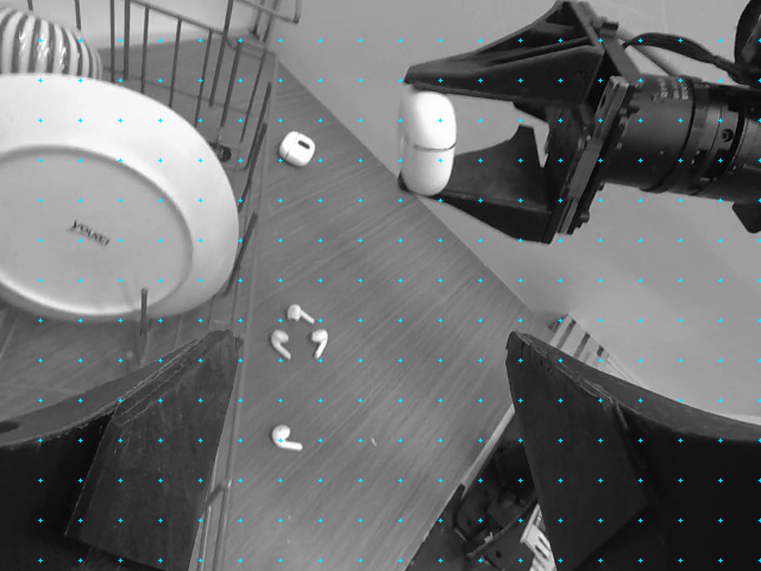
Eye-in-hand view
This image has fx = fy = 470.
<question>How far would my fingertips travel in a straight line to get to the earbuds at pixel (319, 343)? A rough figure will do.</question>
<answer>37 cm</answer>
